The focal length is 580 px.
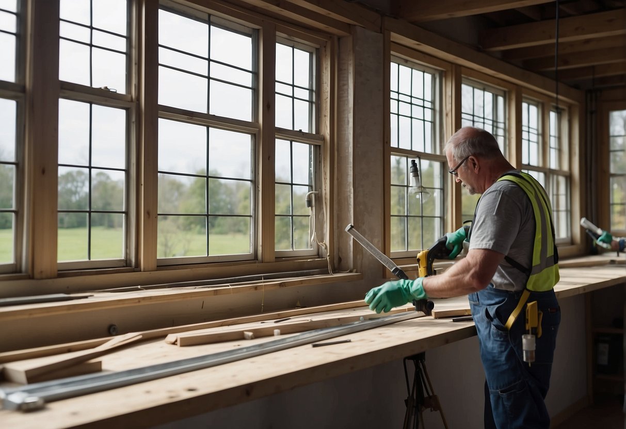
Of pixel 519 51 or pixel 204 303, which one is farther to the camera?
pixel 519 51

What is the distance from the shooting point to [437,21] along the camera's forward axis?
4.79m

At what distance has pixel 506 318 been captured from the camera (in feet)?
8.34

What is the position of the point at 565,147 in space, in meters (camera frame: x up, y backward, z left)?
(0.82, -7.07, -3.11)

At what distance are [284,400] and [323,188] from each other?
1474 millimetres

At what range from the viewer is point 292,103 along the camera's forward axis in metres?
3.77

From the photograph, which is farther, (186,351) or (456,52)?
(456,52)

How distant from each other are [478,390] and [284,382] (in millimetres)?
2825

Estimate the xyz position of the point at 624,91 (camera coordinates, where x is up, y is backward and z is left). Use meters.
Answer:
(1.50, -6.97, -3.78)

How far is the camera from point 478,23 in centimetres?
529

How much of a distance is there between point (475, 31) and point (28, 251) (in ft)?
14.1

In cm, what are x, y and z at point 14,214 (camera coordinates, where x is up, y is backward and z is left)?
(0, -247, 128)

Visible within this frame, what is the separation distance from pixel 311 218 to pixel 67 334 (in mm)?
1820

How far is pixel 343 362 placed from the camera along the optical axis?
2150 millimetres

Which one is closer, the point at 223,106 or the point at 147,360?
the point at 147,360

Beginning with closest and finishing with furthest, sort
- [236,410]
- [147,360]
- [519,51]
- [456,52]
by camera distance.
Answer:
[147,360] → [236,410] → [456,52] → [519,51]

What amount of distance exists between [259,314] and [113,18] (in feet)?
5.46

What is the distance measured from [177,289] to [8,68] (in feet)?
4.09

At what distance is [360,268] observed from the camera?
388 centimetres

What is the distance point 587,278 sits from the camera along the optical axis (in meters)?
4.64

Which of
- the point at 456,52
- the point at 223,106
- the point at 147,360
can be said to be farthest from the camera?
the point at 456,52

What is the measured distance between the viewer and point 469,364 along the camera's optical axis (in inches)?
167

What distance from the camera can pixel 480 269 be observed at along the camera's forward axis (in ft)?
7.75
